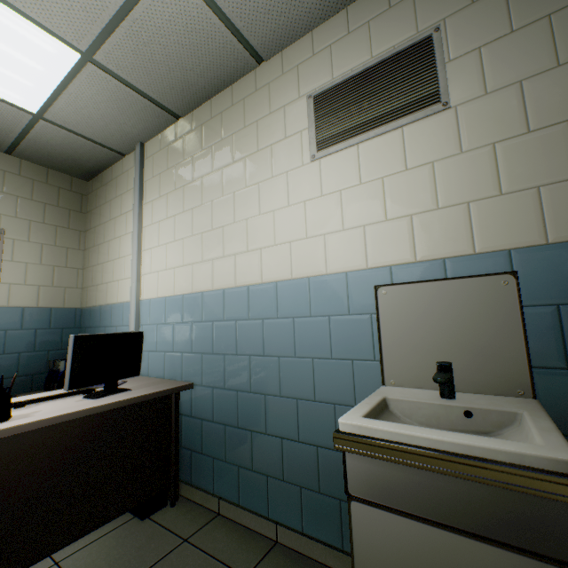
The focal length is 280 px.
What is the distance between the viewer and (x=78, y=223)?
369 cm

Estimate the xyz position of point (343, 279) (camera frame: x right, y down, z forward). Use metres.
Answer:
(0.35, -0.03, 1.66)

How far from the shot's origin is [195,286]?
2.39 metres

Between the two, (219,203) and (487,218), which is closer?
(487,218)

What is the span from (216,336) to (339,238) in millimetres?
1200

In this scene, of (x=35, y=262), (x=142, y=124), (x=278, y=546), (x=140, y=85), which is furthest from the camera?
(x=35, y=262)

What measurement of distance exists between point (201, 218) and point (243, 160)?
0.60 meters

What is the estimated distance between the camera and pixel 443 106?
1.43 meters

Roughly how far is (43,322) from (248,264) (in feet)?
9.37

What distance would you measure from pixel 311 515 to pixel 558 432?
139cm

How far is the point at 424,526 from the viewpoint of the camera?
2.74ft

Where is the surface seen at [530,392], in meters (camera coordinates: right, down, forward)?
(1.00, 0.44, 1.15)

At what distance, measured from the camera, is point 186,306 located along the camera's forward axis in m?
2.43

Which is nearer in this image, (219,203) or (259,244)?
(259,244)

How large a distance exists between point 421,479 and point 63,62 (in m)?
3.27

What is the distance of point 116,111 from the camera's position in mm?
2596

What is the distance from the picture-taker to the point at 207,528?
6.13 feet

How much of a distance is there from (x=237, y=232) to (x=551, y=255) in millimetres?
1790

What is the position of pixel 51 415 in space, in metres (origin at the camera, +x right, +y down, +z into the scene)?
(-1.25, 0.71, 1.53)

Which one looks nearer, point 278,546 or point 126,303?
point 278,546

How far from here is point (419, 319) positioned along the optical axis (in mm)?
1401

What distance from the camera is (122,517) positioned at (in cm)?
200

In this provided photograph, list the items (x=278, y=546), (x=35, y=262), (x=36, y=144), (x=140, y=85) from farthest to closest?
(x=35, y=262)
(x=36, y=144)
(x=140, y=85)
(x=278, y=546)
